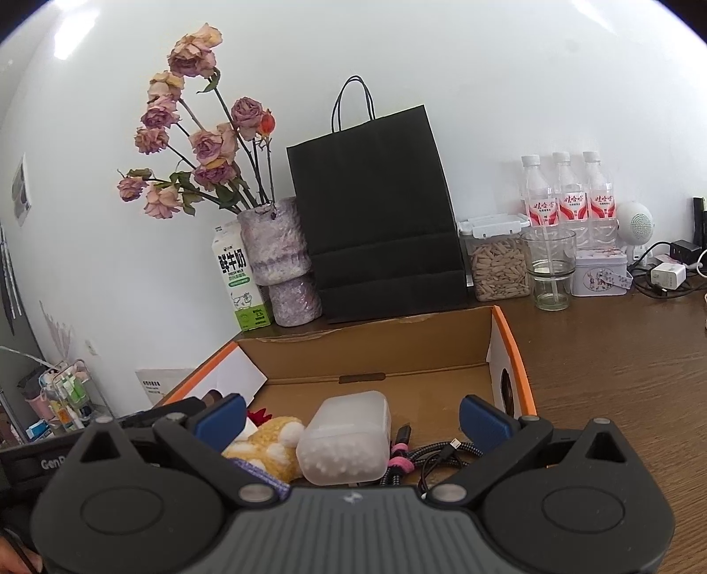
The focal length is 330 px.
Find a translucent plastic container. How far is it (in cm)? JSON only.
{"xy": [344, 445], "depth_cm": 22.1}
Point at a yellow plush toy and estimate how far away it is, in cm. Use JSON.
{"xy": [268, 449], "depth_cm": 23.1}
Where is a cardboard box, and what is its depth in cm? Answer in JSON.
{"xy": [425, 361], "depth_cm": 36.3}
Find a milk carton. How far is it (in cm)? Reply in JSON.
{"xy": [229, 250], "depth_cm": 62.8}
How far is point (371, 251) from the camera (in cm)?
52.8
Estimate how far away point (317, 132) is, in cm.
56.6
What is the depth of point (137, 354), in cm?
106.2
